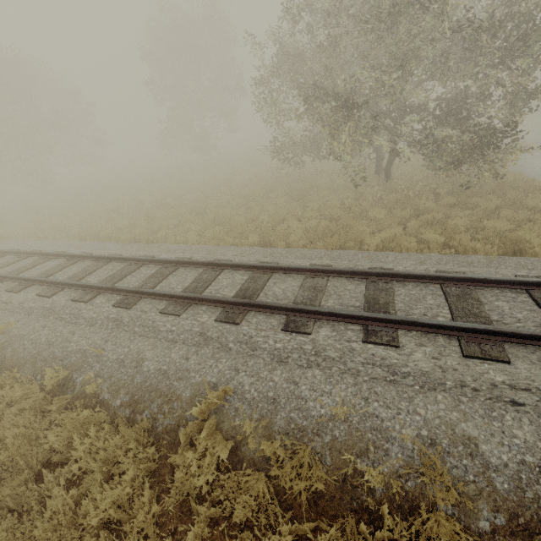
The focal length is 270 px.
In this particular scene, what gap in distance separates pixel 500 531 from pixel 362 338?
2.43 m

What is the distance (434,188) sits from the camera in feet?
37.8

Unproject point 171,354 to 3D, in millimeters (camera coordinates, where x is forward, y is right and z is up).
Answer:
(4957, -1820, -1541)

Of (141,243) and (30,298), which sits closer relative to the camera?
(30,298)

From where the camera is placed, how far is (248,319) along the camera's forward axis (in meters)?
5.32

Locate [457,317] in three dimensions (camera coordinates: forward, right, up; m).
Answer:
(4.61, 3.19, -0.80)

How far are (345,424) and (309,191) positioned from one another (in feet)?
42.3

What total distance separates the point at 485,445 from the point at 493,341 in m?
1.63

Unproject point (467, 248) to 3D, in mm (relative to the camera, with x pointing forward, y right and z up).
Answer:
(7133, 5182, 591)

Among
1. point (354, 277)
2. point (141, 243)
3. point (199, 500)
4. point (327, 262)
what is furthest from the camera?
point (141, 243)

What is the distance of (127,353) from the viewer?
5.13 m

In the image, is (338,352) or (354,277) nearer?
(338,352)

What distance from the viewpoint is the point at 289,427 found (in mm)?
3609

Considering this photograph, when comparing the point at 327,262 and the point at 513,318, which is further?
the point at 327,262

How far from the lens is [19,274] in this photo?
8.80m

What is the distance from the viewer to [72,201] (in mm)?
21078

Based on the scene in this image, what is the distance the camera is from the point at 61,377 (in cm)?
490

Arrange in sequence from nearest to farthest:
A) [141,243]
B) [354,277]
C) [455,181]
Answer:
[354,277] < [141,243] < [455,181]

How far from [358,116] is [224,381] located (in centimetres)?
966

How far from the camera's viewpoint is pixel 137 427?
13.3ft

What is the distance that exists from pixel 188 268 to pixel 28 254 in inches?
283

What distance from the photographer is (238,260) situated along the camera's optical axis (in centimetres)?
770

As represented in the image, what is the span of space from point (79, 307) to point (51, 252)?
4634 mm
